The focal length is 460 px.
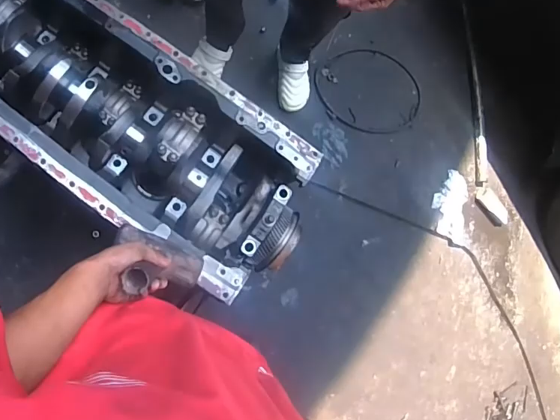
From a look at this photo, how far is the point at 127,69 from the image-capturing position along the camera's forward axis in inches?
37.78

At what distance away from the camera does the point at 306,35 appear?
1219 millimetres

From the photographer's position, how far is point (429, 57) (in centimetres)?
175.5

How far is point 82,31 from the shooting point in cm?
91.9

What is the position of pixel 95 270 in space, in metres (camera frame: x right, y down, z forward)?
(-0.222, 0.080, 0.534)

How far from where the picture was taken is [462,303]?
1719mm

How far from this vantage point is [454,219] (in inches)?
68.15

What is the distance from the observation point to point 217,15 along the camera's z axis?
131.9cm

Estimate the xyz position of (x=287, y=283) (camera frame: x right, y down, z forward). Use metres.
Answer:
(0.029, 0.240, 1.504)

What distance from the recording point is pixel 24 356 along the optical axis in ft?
1.386

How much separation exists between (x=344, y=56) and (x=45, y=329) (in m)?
1.467

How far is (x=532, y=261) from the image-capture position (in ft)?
6.133

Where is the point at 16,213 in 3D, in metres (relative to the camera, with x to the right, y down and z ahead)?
(-0.773, 0.031, 1.213)
